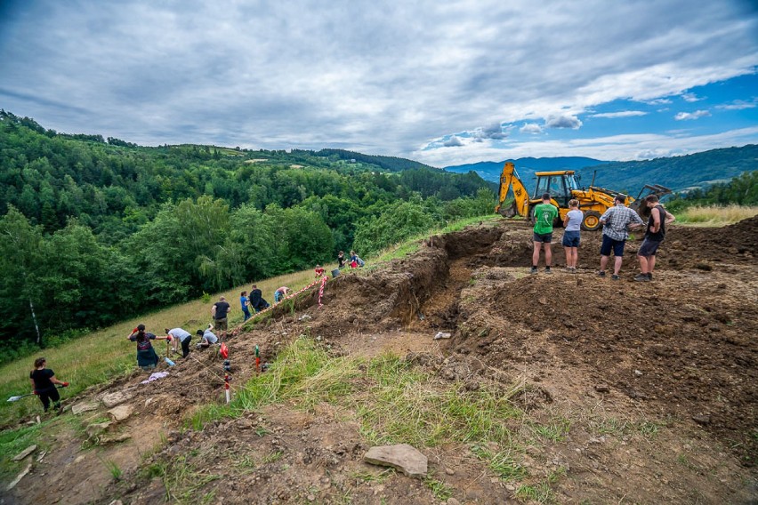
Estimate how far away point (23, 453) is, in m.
3.705
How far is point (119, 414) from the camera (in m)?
4.000
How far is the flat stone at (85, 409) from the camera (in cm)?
462.9
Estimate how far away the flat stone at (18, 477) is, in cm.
337.9
